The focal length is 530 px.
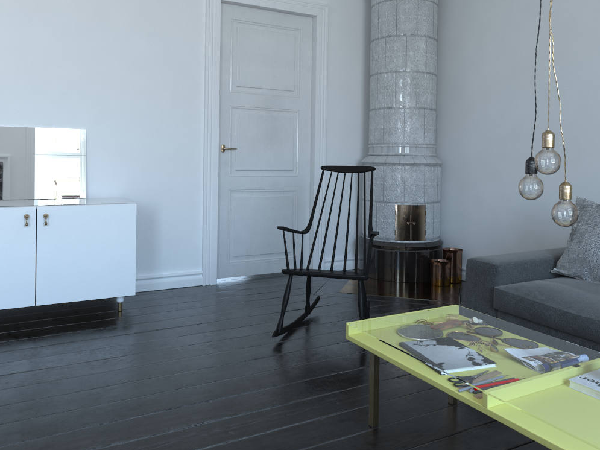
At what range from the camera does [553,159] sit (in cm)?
156

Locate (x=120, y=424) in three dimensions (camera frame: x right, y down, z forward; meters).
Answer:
(-0.70, 0.77, 2.18)

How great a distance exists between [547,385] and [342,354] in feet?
26.7

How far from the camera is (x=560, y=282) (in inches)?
118

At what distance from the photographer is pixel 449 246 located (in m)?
4.89

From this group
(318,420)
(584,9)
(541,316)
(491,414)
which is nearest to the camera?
(491,414)

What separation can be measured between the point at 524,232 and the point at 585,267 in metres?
1.20

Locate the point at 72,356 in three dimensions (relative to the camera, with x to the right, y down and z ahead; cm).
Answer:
(-119, 68, 287)

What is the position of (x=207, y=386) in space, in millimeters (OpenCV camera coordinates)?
(-421, 732, 2529)

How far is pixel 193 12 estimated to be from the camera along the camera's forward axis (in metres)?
4.12

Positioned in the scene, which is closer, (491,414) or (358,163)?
(491,414)

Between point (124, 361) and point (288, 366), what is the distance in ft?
2.75

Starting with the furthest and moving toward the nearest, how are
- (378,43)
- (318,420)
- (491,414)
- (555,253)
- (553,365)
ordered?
(553,365) → (378,43) → (555,253) → (318,420) → (491,414)

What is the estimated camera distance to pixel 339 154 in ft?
16.3

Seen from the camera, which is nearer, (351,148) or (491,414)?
(491,414)

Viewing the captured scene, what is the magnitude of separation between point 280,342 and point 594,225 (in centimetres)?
189

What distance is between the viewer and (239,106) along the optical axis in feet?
14.7

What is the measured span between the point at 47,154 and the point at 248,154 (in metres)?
1.59

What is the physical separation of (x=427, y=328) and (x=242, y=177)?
21.8 ft

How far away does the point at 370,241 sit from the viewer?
3.22 meters

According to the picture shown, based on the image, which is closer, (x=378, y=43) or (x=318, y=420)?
(x=318, y=420)

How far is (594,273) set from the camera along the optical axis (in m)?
2.97

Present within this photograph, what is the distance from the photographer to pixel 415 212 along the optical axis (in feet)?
15.1
